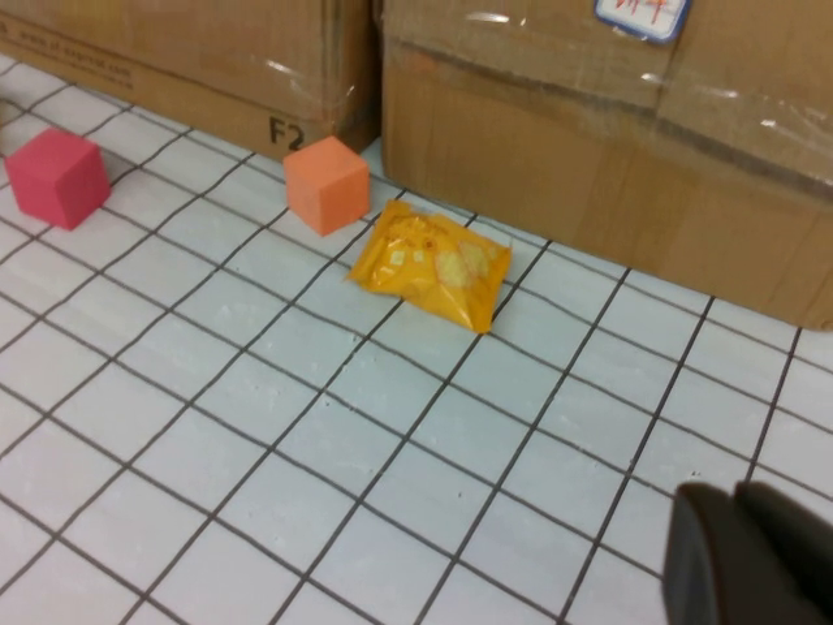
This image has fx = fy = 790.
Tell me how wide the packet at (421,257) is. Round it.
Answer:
About 0.05 m
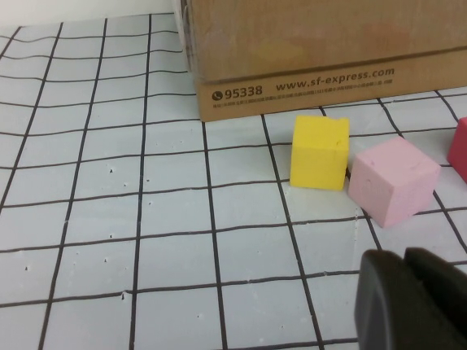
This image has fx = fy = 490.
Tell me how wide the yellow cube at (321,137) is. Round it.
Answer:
About 0.03 m
